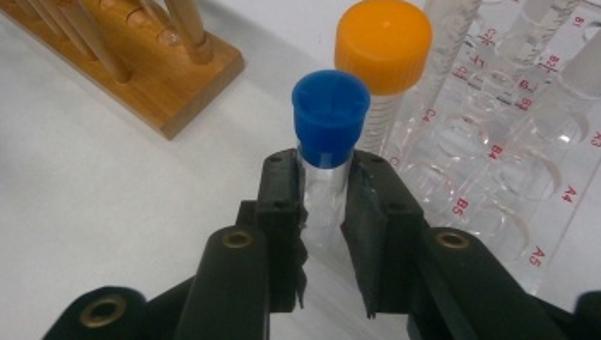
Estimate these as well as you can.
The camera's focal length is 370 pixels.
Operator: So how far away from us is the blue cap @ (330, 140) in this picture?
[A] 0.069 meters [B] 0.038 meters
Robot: [A]
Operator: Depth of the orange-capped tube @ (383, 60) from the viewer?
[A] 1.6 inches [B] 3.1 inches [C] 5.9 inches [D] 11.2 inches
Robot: [B]
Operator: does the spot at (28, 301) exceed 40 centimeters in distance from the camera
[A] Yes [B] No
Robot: [B]
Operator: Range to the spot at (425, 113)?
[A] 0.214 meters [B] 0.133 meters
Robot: [B]
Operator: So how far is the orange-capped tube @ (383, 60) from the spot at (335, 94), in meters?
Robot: 0.019 meters
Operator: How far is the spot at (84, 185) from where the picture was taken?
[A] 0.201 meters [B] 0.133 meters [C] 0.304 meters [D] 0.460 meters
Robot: [A]
